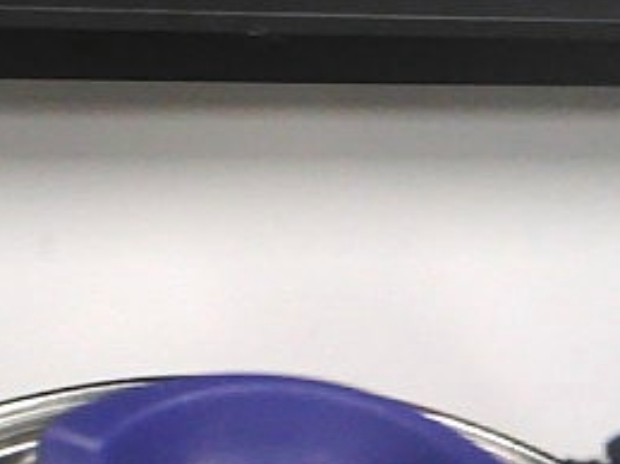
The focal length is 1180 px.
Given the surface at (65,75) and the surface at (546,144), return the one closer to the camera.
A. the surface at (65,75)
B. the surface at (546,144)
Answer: A
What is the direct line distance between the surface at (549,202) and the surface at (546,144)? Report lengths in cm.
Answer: 2.3 cm
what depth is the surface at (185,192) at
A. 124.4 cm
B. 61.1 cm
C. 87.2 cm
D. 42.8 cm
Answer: D
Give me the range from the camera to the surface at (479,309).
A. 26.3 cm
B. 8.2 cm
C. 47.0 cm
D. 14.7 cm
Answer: C
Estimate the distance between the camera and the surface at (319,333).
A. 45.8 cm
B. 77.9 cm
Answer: A
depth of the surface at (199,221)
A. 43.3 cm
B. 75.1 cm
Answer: A
